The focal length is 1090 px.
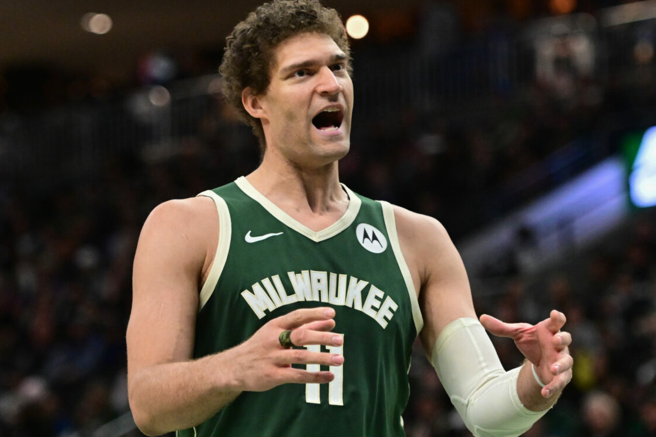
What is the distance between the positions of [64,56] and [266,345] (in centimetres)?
2082

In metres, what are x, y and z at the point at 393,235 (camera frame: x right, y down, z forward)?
(0.24, 0.06, 3.97)

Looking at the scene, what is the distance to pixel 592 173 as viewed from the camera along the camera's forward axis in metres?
14.5

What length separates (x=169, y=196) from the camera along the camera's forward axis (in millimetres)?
16520

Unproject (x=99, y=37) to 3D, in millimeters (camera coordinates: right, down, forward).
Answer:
(-4519, -3584, 21477)

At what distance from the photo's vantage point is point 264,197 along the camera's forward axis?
153 inches

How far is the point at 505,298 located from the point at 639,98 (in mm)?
3812

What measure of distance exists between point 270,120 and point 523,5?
1524 centimetres

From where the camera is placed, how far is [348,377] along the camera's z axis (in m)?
3.57

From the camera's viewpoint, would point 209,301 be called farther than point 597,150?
No

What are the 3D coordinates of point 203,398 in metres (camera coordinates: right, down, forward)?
(-0.36, 0.52, 3.14)

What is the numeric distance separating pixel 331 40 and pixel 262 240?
0.80m

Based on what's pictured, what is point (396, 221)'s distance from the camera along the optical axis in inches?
159

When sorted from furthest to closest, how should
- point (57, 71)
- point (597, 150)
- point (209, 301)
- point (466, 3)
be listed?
point (57, 71) → point (466, 3) → point (597, 150) → point (209, 301)

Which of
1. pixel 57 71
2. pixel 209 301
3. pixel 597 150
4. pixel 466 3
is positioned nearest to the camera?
pixel 209 301

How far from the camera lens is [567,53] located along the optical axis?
1497 cm

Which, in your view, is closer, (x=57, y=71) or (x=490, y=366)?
(x=490, y=366)

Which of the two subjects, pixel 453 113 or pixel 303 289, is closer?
pixel 303 289

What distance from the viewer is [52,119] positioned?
20053 mm

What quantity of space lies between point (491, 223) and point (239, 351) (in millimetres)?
11644

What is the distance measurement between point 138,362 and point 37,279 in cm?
1346

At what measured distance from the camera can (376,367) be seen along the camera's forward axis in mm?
3642

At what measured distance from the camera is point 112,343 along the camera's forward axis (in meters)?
13.8
